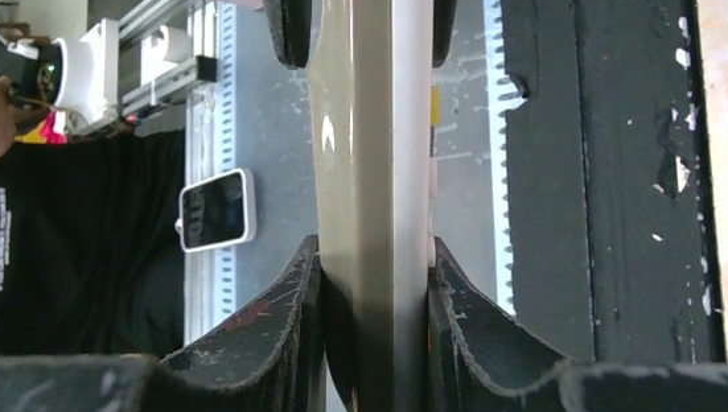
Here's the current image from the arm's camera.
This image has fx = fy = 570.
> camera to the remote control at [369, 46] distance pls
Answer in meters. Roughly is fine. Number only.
0.09
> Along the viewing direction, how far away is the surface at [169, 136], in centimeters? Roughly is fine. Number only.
101
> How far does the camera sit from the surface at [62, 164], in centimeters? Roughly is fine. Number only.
94
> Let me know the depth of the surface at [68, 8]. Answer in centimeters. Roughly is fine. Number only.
412
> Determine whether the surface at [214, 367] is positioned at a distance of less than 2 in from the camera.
No.
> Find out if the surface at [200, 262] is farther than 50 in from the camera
No.
